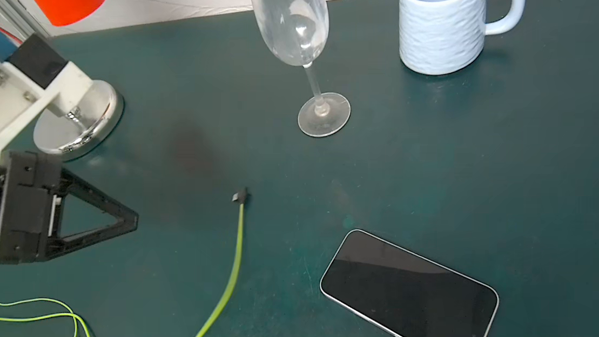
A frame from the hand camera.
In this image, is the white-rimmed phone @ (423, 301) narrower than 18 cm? Yes.
